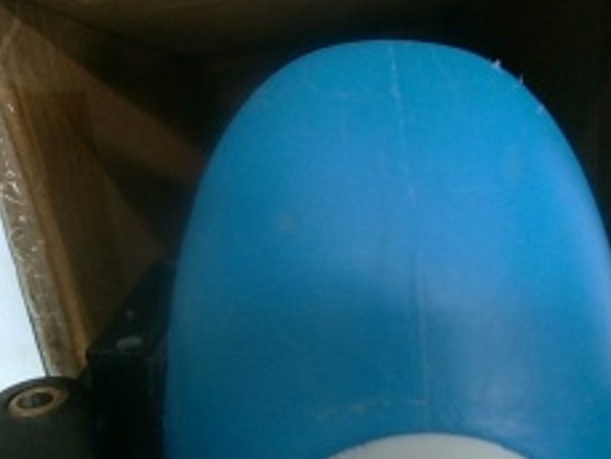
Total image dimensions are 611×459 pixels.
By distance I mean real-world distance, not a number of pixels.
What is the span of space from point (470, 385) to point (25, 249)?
63 mm

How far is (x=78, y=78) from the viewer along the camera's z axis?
0.102 m

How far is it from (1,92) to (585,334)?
0.080m

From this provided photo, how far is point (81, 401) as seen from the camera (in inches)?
2.67

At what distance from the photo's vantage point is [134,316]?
3.13 inches

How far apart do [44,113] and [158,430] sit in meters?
0.050

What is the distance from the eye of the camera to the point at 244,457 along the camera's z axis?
64mm

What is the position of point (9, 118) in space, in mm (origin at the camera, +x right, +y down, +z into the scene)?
(-40, -15, 79)

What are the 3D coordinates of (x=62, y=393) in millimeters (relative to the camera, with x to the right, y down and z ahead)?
(-29, 20, 69)

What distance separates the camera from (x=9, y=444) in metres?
0.061

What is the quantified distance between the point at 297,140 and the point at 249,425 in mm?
35

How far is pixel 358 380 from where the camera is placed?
6.4 centimetres

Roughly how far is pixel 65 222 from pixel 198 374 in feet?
0.122

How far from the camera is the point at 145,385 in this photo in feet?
0.234

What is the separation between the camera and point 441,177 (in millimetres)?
71

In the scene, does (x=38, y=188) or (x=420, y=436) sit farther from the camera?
(x=38, y=188)

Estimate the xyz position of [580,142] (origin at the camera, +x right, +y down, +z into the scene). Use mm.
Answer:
(54, -17, 114)

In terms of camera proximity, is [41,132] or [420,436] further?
[41,132]

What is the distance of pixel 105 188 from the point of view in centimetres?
10.8
